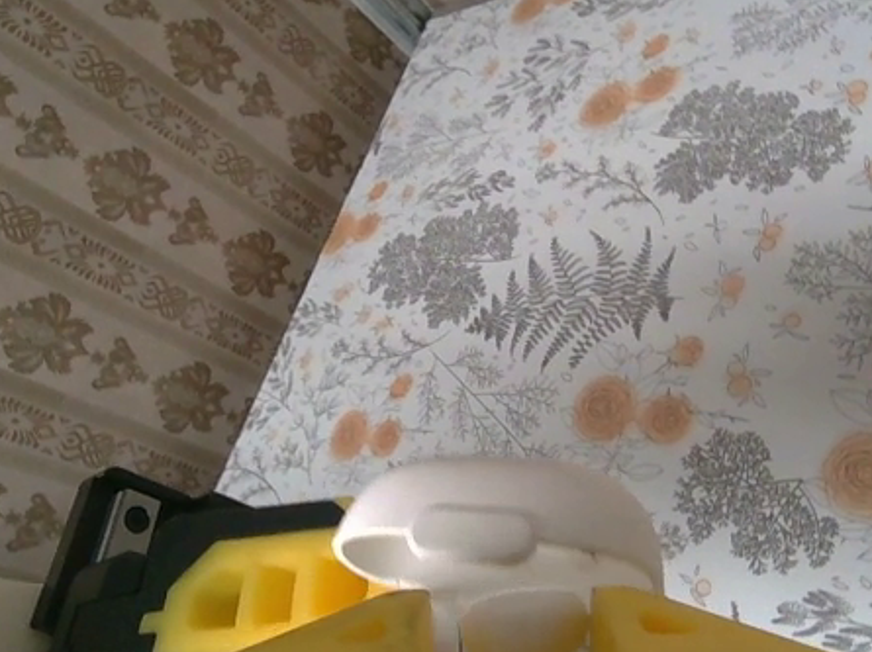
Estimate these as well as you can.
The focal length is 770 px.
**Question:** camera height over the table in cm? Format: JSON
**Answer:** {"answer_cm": 35.2}

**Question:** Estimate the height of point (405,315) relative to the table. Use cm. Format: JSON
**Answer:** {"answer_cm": 0.0}

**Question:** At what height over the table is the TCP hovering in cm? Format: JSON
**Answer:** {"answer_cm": 27.2}

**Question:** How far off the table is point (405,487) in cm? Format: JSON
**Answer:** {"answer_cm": 28.0}

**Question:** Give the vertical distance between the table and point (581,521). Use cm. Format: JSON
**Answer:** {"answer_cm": 27.0}

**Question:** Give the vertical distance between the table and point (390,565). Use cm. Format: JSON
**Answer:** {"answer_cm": 27.6}

